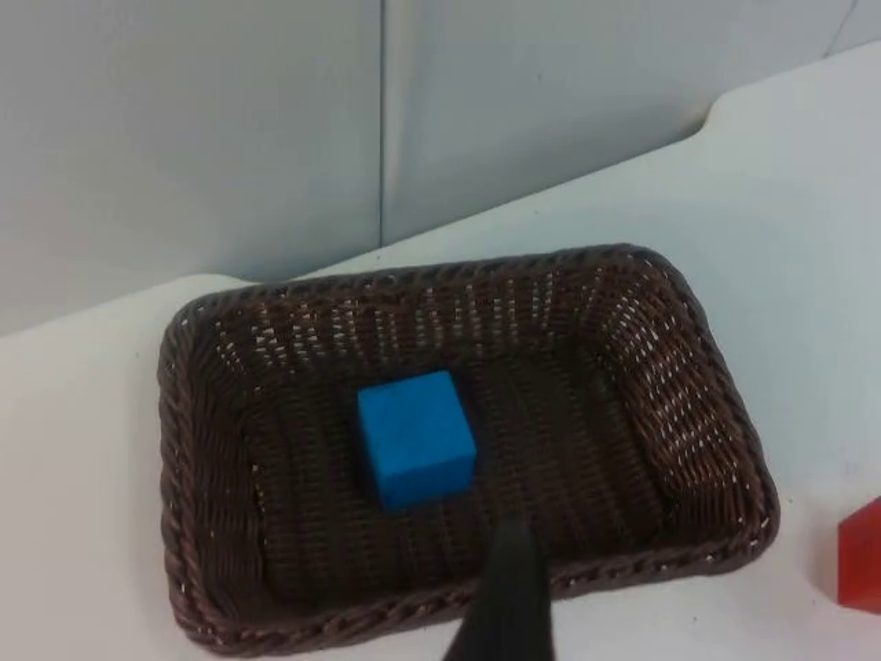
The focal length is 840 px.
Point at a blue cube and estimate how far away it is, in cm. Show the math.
Pixel: (415, 426)
Edge pixels: (402, 380), (433, 498)
Apparent size = √((433 − 402)² + (498 − 380)²) = 122 px
Real size ≈ 6.7 cm
Distance = focal length × real size ÷ apparent size = 840 × 6.7 ÷ 122 = 46.1 cm
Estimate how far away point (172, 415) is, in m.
0.419
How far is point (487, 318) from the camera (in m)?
0.496
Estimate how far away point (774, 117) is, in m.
0.656
